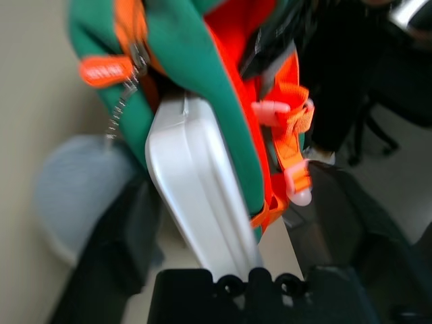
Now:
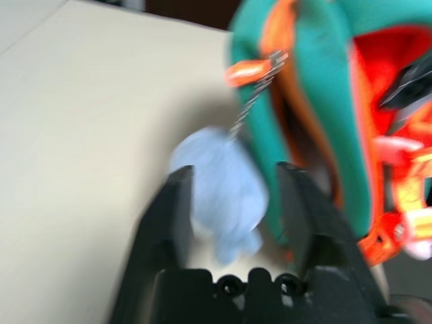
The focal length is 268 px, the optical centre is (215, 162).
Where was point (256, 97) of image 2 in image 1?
moved
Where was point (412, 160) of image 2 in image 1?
[282, 122]
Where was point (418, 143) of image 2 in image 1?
[286, 105]
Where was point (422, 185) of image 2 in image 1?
[297, 140]
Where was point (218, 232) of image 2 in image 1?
hidden
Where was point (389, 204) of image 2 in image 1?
[274, 163]
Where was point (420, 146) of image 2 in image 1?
[288, 107]
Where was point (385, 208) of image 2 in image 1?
[271, 167]
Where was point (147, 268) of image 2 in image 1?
on the gripper
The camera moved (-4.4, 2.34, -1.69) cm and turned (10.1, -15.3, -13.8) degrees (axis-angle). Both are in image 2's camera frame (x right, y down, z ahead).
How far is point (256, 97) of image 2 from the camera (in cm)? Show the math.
Same point in image 1: it moved, so can't triangulate
Depth ≈ 17.3 cm
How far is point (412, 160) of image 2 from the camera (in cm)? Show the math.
Same point in image 1: (282, 122)
Lens distortion: small
With the camera's turn undone = (282, 122) rotated by (-10.1, 15.3, 13.8) degrees = (367, 196)
Shift in x = 367 - 412 = -45 px
Pixels from centre = 367 - 215 = 152 px
Depth = (focal length * move right - pixels from centre * move ahead) / shift = (268 * (-4.4) - 152 * (-1.69)) / (-45) = (-1179.2 - (-256.88)) / (-45) = -922.32 / (-45) = 20.5 cm
